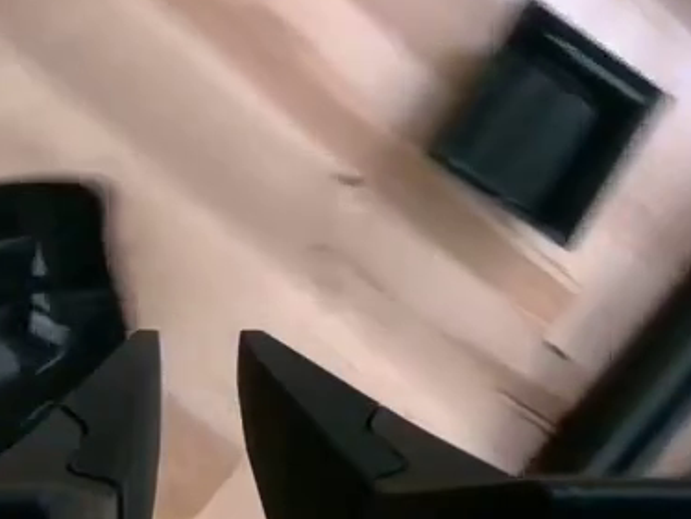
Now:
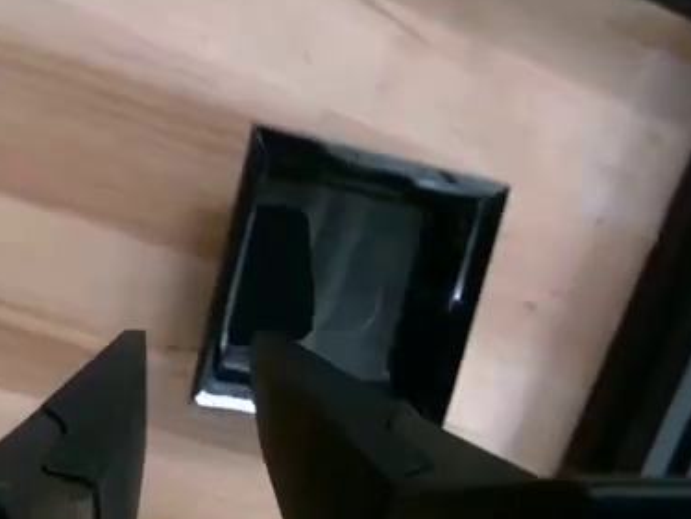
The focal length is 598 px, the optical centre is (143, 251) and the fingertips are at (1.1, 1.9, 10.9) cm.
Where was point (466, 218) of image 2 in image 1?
[634, 118]
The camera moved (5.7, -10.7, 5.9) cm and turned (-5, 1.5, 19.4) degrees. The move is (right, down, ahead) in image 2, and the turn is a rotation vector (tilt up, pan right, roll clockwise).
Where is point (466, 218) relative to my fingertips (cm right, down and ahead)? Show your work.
Match in image 1: (634, 118)
Lens distortion: small
With the camera's turn undone = (634, 118) rotated by (5, -1.5, -19.4) degrees = (544, -91)
Parallax in y = -91 − 218 = -309 px
Pixels from centre = -91 − 251 = -342 px
Depth = (focal length × move down − pixels from centre × move ahead) ÷ parallax = (598 × (-10.7) − (-342) × 5.9) ÷ (-309) = (-6398.6 − (-2017.8)) ÷ (-309) = -4380.8 ÷ (-309) = 14.2 cm
Right of the camera = (x − centre x) × depth ÷ focal length = (466 − 143) × 14.2 ÷ 598 = 7.7 cm
Down from the camera = (y − centre y) × depth ÷ focal length = (218 − 251) × 14.2 ÷ 598 = -0.8 cm
From the fingertips = (right, down, depth) − fingertips = (7.7, -0.8, 14.2) − (1.1, 1.9, 10.9) = (6.6, -2.7, 3.3) cm
Would closing now pinch that exact spot? no
